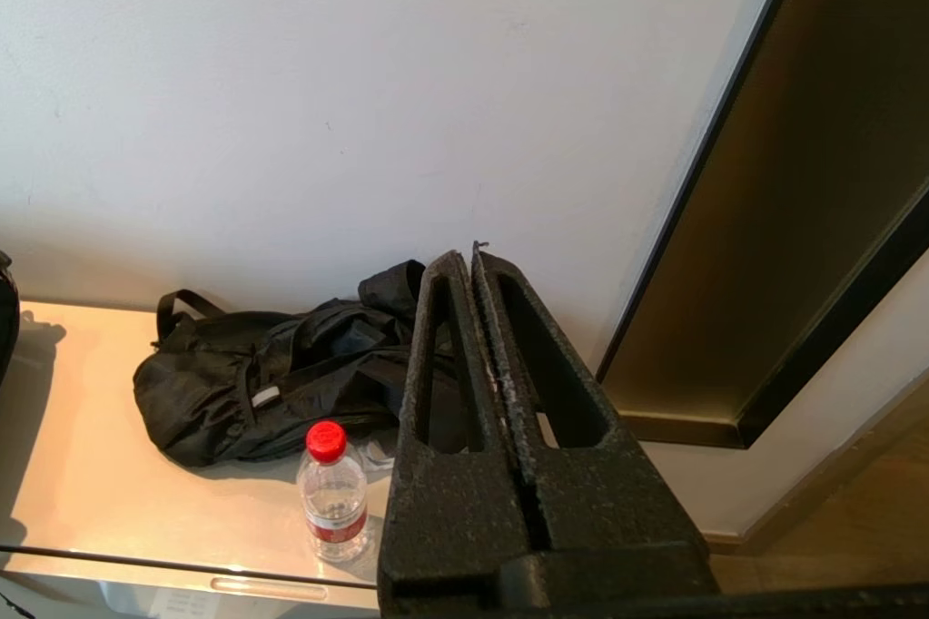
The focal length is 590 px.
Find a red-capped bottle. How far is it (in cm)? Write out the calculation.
Location: (331, 476)
Endpoints: (302, 497), (366, 483)
Apparent span = √((366 - 302)² + (497 - 483)²) = 66 px
True span ≈ 5.8 cm
Depth = focal length · true span / apparent span = 590 · 5.8 / 66 = 51.8 cm
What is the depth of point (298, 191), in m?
0.703
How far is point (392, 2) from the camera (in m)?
0.534
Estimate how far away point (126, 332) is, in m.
0.852
